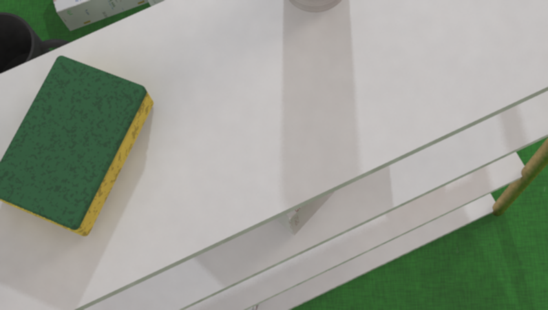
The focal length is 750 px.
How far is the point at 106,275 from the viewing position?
1.409 ft

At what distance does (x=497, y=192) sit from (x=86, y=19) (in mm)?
545

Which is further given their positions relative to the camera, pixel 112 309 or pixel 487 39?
pixel 112 309

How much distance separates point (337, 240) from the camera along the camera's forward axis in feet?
2.30

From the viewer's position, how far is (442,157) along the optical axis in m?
0.58

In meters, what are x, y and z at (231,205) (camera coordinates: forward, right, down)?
(0.437, -0.025, 0.030)

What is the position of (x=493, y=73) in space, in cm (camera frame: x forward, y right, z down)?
(44.9, 13.2, -4.9)

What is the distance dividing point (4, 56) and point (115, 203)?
1.857 feet

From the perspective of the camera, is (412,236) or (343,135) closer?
(343,135)

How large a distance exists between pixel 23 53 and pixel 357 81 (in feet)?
2.04

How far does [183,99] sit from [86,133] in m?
0.06

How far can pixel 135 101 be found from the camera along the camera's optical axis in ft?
1.43

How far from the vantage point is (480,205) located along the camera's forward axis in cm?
83.8

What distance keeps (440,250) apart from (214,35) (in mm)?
464

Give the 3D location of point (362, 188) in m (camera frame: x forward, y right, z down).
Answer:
(0.574, 0.068, 0.026)

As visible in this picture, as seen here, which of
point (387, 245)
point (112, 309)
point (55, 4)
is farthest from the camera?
point (55, 4)

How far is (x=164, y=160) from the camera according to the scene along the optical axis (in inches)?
17.66

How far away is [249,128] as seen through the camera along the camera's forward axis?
0.45 m

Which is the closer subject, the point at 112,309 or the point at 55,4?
the point at 112,309

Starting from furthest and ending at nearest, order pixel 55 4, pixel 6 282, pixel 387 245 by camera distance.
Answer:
1. pixel 55 4
2. pixel 387 245
3. pixel 6 282

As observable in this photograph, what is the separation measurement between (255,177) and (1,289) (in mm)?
160

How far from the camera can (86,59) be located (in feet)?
1.55

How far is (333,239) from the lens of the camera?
2.300 feet
